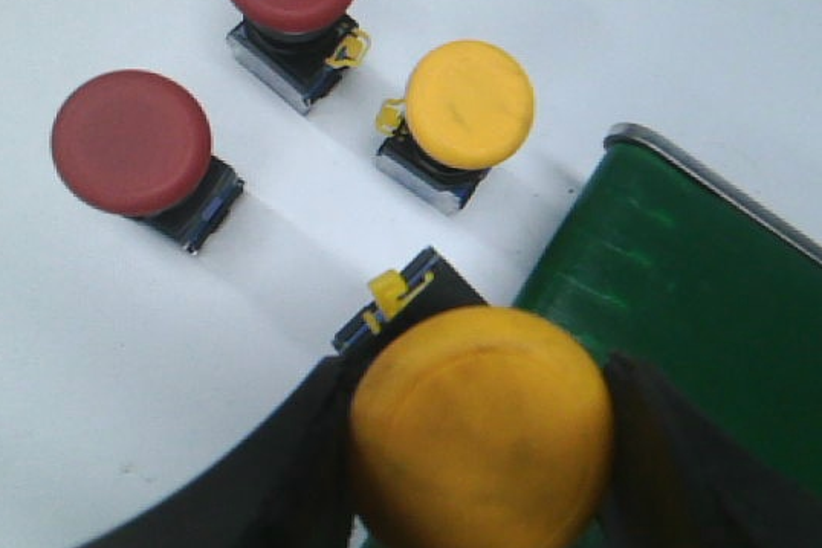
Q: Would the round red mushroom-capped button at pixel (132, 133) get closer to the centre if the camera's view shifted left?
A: yes
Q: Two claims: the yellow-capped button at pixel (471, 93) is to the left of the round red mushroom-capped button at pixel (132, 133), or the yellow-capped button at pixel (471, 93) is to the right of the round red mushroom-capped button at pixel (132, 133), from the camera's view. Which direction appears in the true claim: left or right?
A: right
